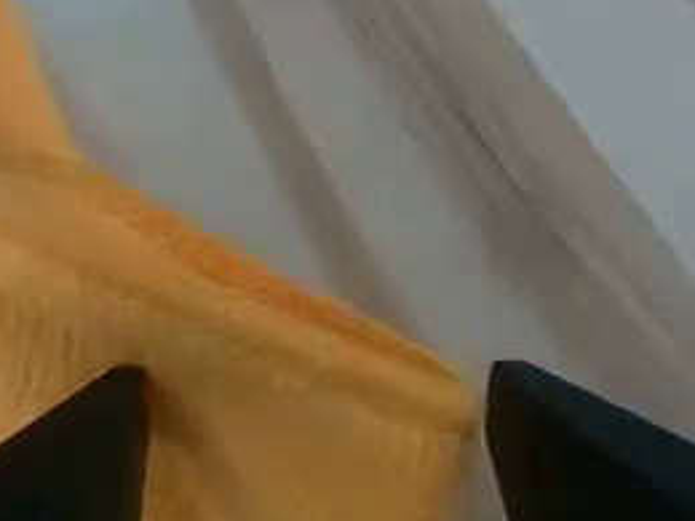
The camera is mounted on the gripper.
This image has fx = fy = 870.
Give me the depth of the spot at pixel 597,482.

roughly 8.2 centimetres

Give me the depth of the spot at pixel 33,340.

roughly 12.2 centimetres

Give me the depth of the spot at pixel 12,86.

roughly 16.4 centimetres

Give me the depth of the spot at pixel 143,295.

roughly 11.7 centimetres

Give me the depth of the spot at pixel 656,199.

roughly 15.4 centimetres

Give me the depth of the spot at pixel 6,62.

roughly 16.6 centimetres

